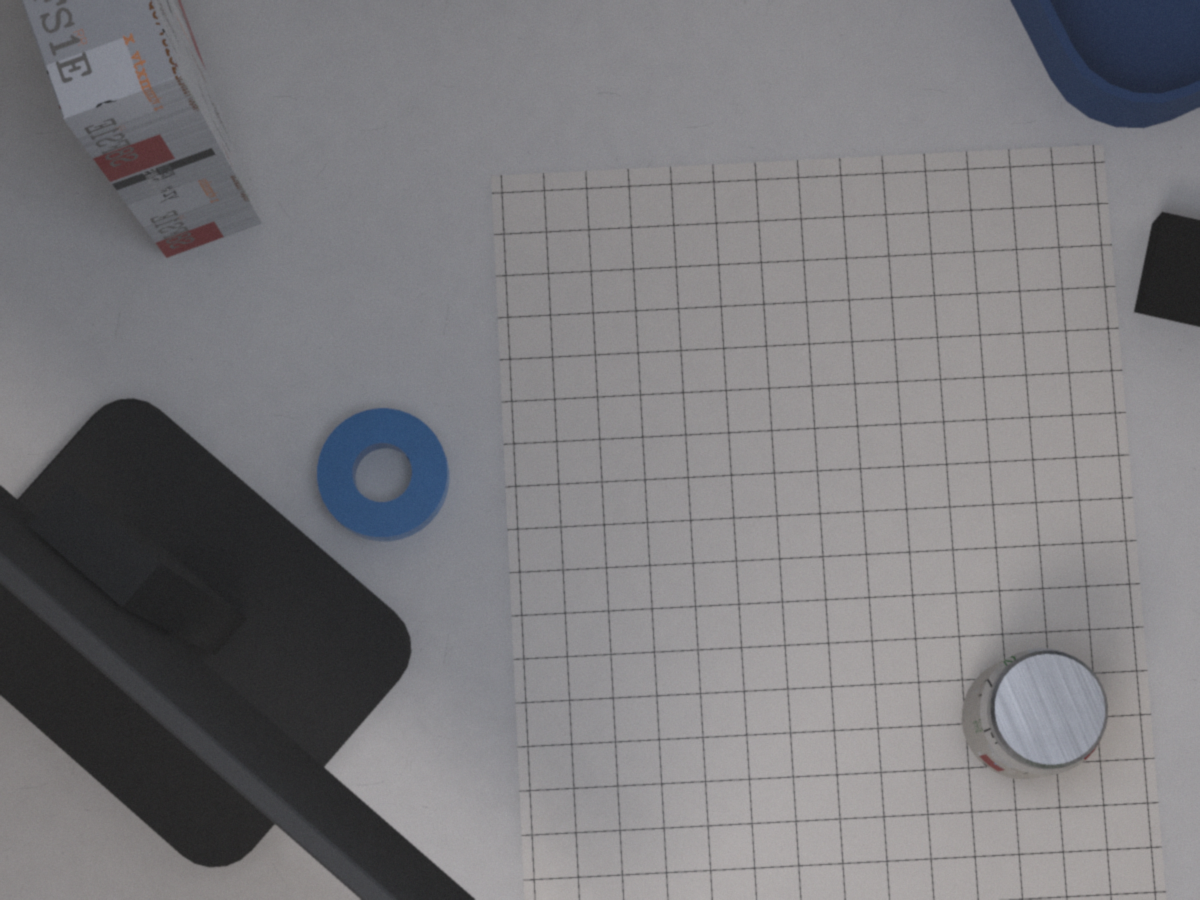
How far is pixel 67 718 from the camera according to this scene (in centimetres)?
138.9

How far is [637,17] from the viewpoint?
1457 millimetres

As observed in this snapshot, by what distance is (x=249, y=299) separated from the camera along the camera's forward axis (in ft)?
4.70

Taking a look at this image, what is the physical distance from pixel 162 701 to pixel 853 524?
59.8 cm

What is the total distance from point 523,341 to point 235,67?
0.734ft

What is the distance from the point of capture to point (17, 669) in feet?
4.57

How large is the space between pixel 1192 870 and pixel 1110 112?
1.346 ft

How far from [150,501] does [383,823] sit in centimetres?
27.2

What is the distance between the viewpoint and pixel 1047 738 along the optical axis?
4.259 feet

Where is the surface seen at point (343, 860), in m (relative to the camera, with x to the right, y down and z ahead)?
(-0.086, 0.138, 0.880)

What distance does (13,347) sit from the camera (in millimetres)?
1430

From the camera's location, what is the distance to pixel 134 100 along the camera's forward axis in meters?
1.18

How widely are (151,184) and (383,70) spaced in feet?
0.65

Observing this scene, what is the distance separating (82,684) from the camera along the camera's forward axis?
4.565 feet

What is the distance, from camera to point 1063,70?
142.3 cm

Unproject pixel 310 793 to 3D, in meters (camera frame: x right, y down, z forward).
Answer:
(-0.113, 0.134, 1.018)

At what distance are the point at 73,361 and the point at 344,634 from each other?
8.40 inches

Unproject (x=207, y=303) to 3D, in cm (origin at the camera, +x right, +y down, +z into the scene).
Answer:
(-21.5, -8.0, 143.3)
